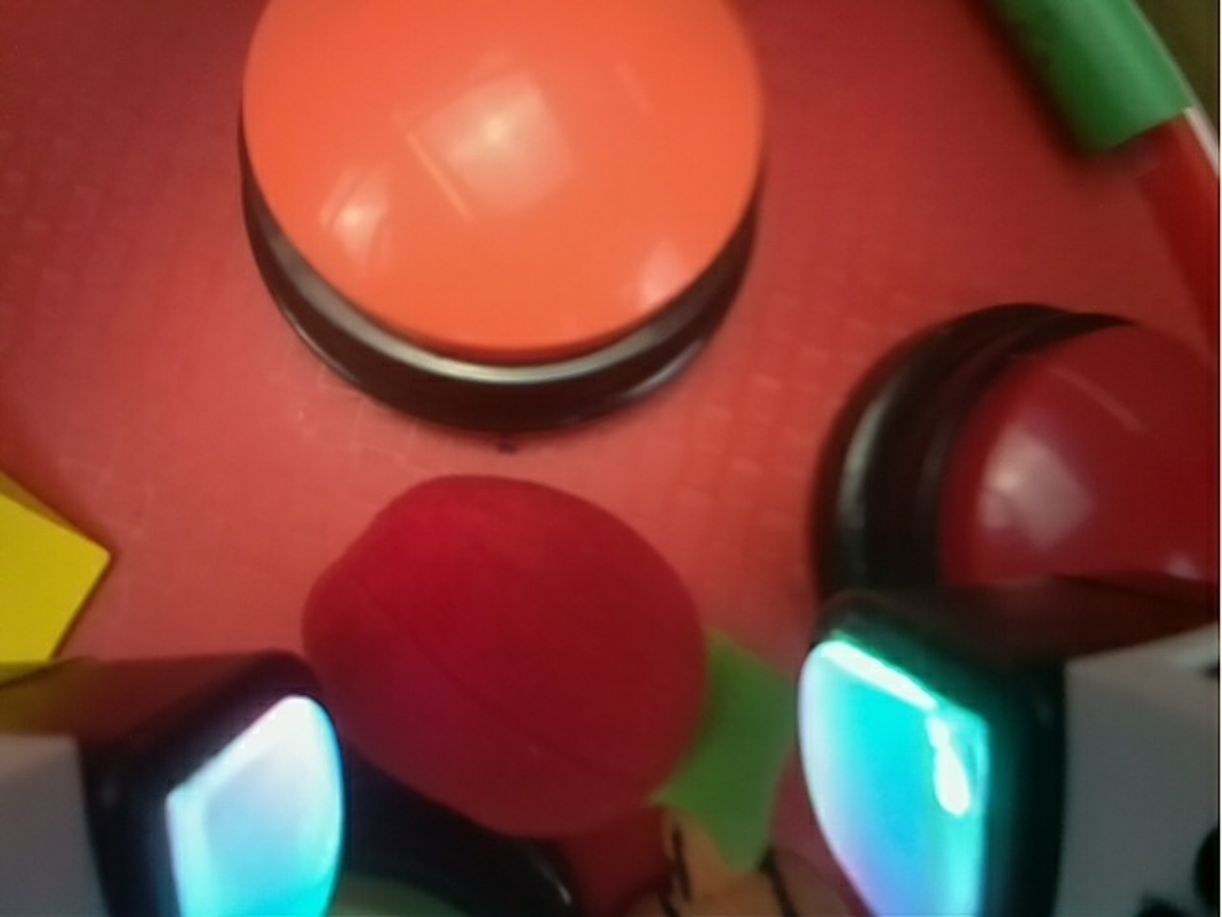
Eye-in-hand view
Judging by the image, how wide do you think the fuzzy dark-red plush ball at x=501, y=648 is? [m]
0.050 meters

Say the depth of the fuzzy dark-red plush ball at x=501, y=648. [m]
0.072 meters

